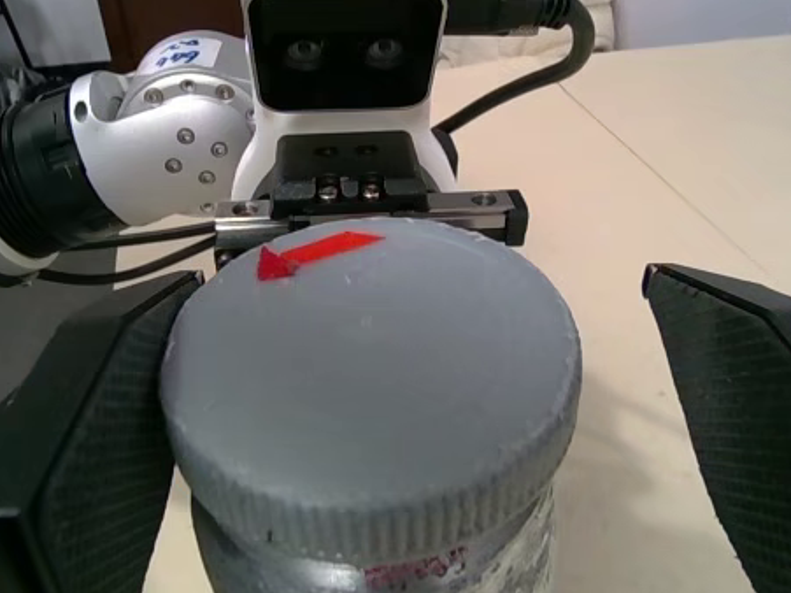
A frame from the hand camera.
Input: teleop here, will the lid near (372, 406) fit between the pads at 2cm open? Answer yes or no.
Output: no
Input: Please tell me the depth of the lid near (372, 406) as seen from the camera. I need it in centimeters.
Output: 7.3cm
